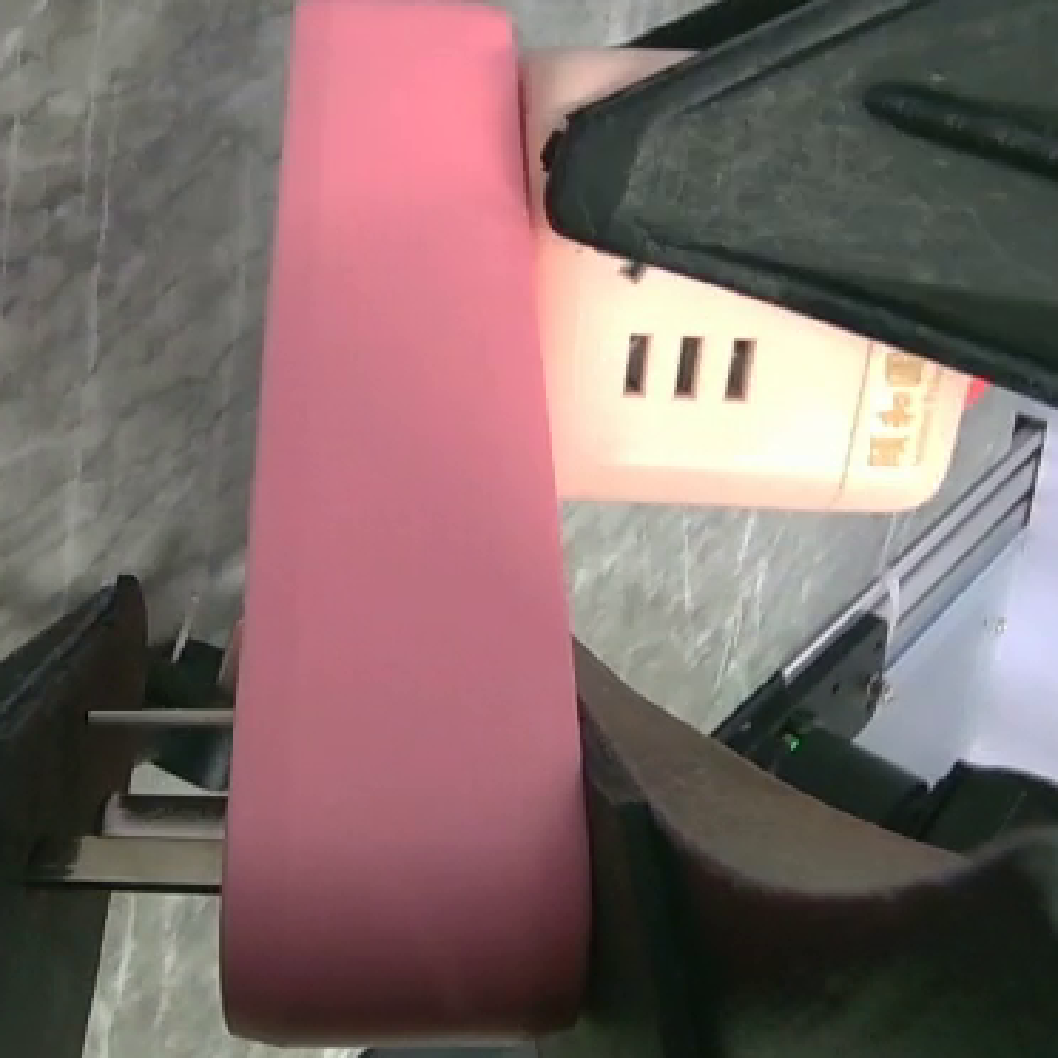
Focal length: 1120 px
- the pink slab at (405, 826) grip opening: 1 in
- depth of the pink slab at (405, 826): 4 in
